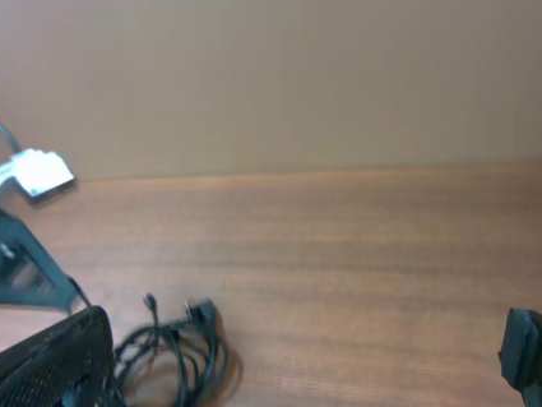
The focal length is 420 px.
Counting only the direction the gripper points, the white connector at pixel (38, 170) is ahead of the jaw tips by 256 millimeters.
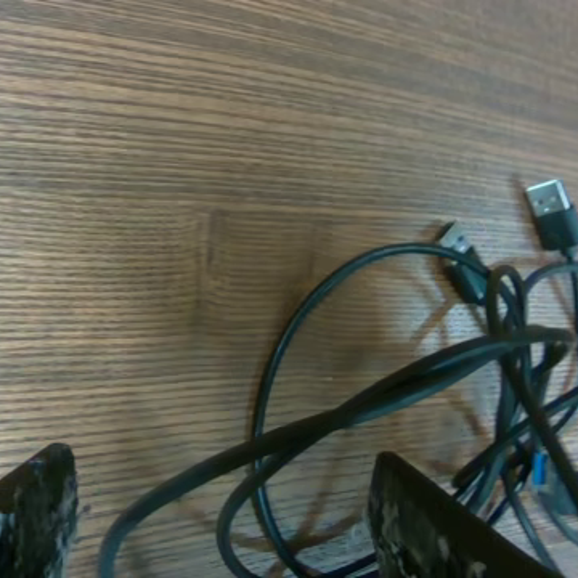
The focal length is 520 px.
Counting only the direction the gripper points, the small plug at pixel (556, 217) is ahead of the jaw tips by 133 millimeters.
